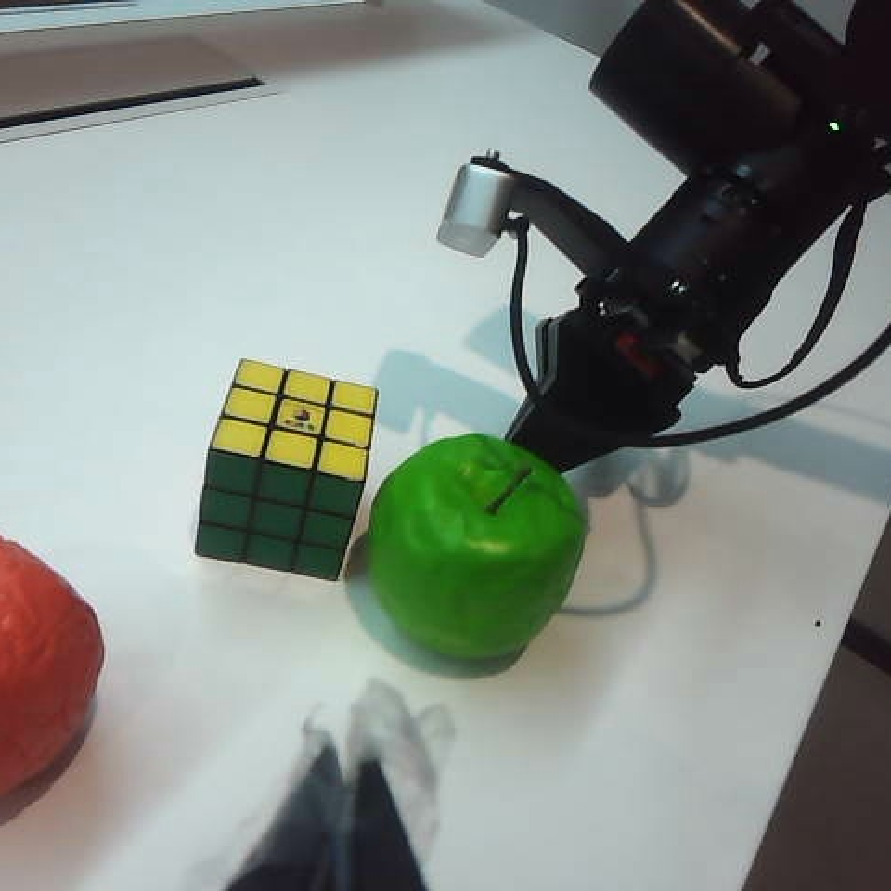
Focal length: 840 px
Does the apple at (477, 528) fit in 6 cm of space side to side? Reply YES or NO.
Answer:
NO.
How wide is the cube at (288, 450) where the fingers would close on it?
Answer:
5.6 cm.
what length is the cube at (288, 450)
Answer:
7.8 cm.
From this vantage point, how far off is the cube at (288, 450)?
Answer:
30.3 cm.
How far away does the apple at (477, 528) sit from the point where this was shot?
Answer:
28.7 cm.
